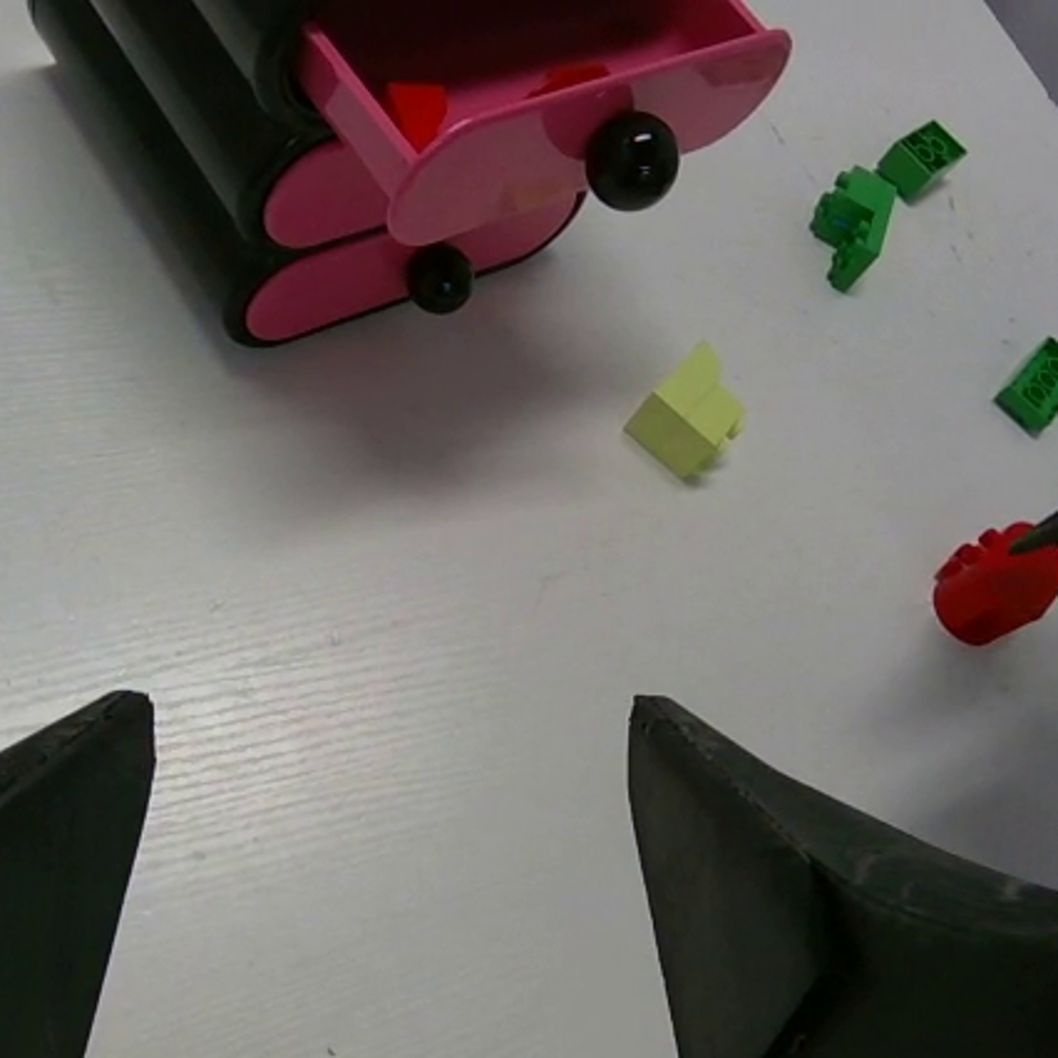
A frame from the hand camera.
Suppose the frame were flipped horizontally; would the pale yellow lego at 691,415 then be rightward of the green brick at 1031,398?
yes
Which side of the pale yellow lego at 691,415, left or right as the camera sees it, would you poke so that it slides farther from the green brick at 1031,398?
right
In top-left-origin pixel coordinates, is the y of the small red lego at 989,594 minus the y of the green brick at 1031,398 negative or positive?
positive
